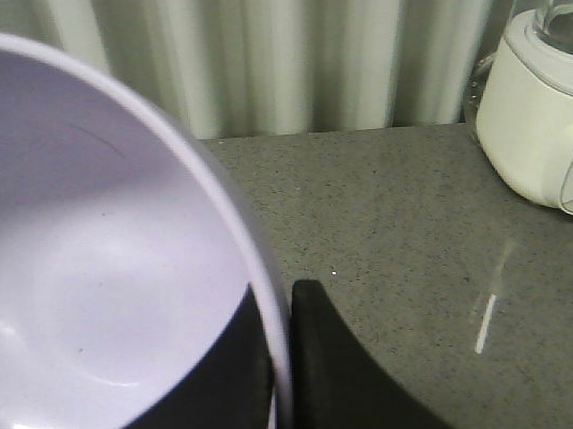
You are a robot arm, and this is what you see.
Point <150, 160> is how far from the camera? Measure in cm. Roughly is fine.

Approx. 14 cm.

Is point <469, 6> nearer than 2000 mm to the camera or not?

Yes.

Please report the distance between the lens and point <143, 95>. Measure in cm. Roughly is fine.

Approx. 74 cm.

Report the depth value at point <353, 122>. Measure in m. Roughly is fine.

Approx. 0.79 m.

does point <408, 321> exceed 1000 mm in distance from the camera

No.

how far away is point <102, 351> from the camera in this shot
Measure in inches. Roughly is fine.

Approx. 7 in.

